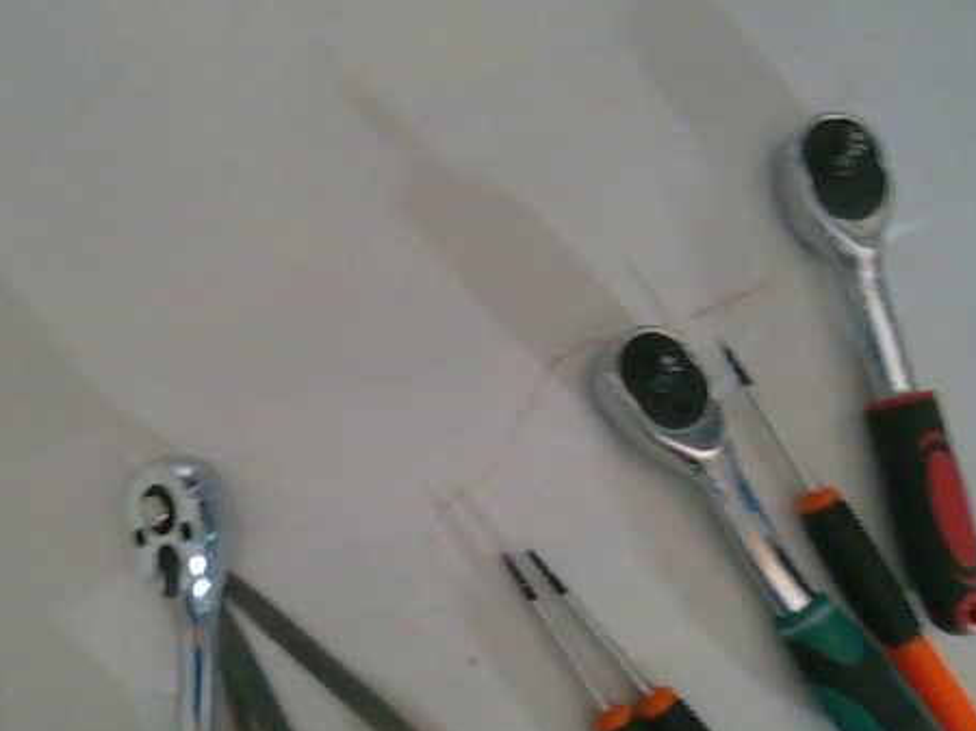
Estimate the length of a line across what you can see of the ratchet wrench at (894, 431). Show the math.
Actual span: about 14.7 cm
Edges: (817, 119), (944, 630)
Span in the image = sqrt((944 - 817)^2 + (630 - 119)^2) = 527 px
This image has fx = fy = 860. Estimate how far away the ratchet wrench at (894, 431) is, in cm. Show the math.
Distance from the camera = focal length * actual span / span in the image = 860 * 14.7 / 527 = 24.0 cm
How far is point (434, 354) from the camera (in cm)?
24.1
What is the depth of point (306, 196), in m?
0.245
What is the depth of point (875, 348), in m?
0.240
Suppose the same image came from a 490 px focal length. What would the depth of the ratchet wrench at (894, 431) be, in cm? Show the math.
Distance from the camera = focal length * actual span / span in the image = 490 * 14.7 / 527 = 13.7 cm
